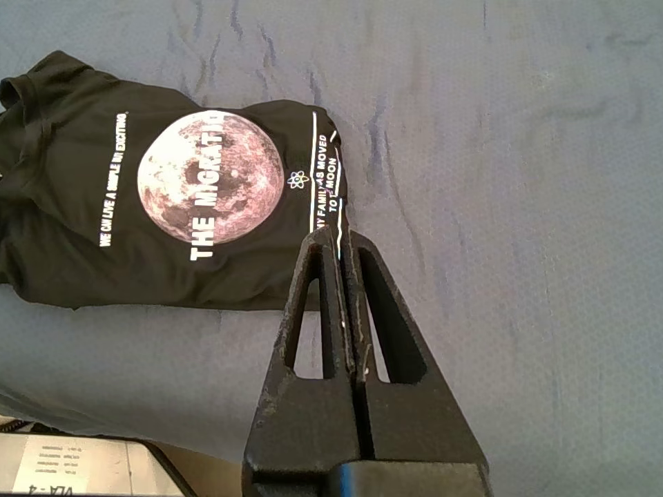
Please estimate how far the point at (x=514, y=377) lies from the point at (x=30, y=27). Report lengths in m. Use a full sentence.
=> The vector from the point at (x=514, y=377) to the point at (x=30, y=27) has a length of 0.685 m.
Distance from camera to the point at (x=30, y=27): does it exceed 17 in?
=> Yes.
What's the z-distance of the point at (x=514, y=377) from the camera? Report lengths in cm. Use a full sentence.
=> Seen from the camera, the point at (x=514, y=377) lies at a depth of 38.6 cm.
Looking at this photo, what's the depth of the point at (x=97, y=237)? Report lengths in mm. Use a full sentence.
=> Measured from the camera, the point at (x=97, y=237) is 377 mm away.
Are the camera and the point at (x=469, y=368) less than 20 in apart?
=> Yes.
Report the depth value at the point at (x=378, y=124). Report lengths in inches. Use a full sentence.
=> From where the picture was taken, the point at (x=378, y=124) is about 19.7 in away.
